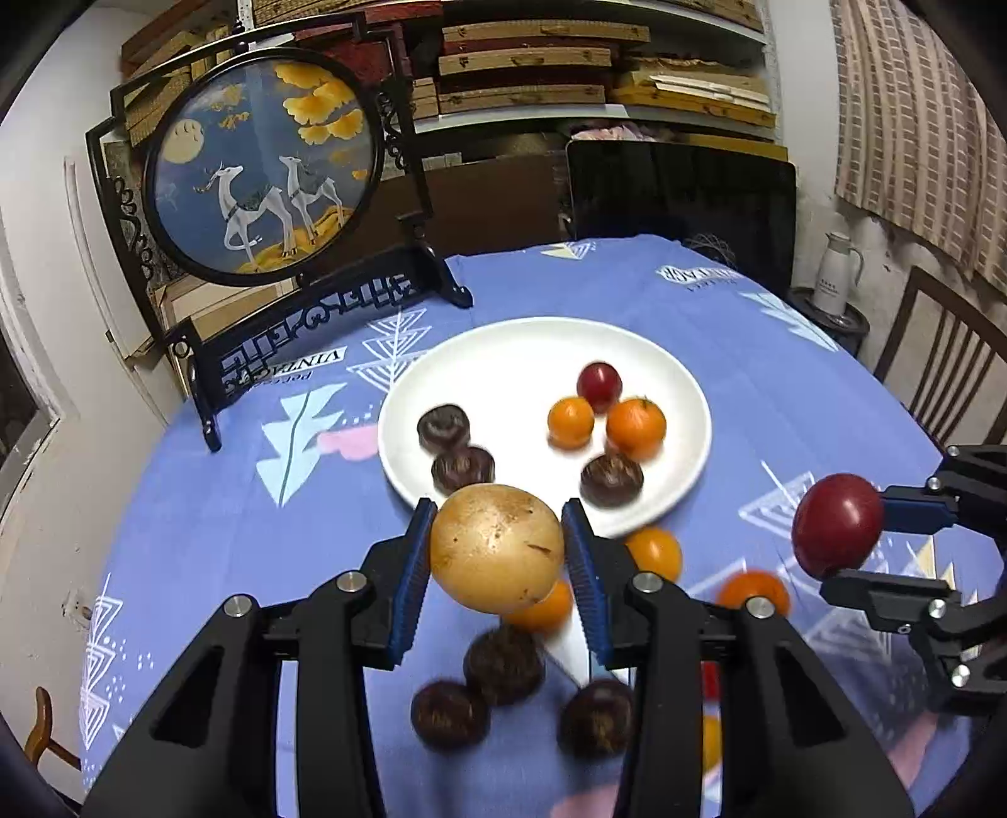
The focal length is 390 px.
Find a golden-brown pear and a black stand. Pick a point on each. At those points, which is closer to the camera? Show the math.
Golden-brown pear: pixel (496, 547), depth ≈ 9.9 cm
Black stand: pixel (265, 170), depth ≈ 32.0 cm
Compare the depths: 9.9 < 32.0
Closer to the camera: golden-brown pear
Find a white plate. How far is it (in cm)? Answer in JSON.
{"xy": [504, 352], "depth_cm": 38.1}
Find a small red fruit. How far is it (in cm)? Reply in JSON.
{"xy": [598, 384], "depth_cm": 29.4}
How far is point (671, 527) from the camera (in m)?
0.23
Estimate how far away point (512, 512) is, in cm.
10.6
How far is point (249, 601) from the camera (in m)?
0.07
